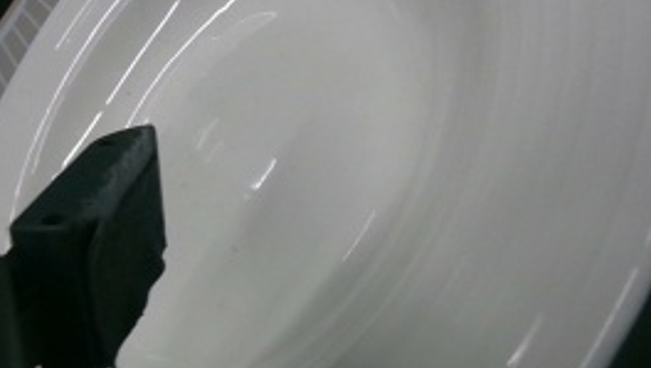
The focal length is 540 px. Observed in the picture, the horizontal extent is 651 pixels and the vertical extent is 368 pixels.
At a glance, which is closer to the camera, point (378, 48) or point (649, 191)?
point (649, 191)

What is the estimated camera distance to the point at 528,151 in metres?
0.080

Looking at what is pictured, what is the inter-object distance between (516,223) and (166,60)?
0.478 ft

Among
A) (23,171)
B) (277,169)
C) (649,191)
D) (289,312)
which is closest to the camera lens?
(649,191)

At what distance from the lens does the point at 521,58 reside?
3.46 inches

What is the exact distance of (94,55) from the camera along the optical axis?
18.5cm

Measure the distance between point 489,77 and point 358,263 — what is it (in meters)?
0.046

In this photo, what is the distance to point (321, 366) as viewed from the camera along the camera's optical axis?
9.1 centimetres

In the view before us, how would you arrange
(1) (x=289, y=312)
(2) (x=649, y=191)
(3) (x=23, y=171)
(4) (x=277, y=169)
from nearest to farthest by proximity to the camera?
(2) (x=649, y=191) < (1) (x=289, y=312) < (4) (x=277, y=169) < (3) (x=23, y=171)

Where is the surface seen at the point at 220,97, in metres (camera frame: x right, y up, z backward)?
(-0.034, 0.027, -0.169)

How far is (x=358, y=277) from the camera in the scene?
0.364 feet

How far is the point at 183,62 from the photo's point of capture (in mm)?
184

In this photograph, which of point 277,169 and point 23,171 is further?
point 23,171

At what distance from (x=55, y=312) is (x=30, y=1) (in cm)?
33.7

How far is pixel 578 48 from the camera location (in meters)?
0.080

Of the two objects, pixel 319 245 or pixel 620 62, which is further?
pixel 319 245

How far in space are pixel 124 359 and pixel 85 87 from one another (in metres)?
0.097

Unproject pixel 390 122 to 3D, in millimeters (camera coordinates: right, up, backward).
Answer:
(15, 14, -125)

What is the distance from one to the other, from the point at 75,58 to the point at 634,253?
183 mm

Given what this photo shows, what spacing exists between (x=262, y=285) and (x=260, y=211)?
0.021 metres

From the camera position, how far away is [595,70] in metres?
0.077

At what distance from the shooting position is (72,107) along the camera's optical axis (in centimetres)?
18.1

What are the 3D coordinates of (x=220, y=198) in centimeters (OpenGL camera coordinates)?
(-3.0, -0.4, -15.0)
